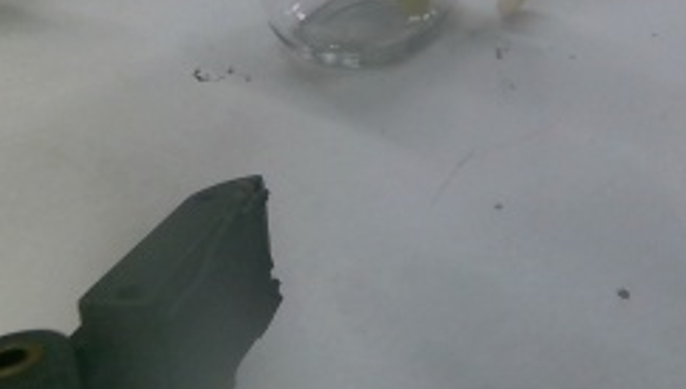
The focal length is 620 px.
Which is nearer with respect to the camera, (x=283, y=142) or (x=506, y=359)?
(x=506, y=359)

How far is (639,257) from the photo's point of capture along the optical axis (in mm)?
158

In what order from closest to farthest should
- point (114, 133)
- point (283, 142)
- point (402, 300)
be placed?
point (402, 300)
point (283, 142)
point (114, 133)

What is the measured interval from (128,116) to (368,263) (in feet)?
0.45

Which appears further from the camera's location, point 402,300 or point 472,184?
point 472,184

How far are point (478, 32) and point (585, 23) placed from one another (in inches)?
1.80

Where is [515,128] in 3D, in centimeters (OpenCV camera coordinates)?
(6.0, -2.3, 20.8)

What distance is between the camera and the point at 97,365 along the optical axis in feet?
0.23

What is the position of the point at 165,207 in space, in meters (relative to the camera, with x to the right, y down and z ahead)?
(-0.058, 0.004, 0.218)

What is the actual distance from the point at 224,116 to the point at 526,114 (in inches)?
4.62

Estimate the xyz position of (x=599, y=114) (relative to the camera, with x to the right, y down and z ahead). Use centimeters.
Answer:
(9.0, -2.8, 20.4)

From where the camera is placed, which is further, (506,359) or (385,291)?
(385,291)

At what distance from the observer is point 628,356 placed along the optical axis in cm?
14.0

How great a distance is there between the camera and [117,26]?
329 mm

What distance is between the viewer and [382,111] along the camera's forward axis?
231 millimetres

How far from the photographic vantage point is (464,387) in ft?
0.48

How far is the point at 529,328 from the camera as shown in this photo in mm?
152

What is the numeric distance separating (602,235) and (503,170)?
0.04 metres

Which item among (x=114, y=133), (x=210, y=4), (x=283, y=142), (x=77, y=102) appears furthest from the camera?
(x=210, y=4)

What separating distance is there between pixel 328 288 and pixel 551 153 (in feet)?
0.28

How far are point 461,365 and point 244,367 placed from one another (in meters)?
0.06

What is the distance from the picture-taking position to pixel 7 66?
12.59 inches

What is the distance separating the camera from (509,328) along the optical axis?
153mm
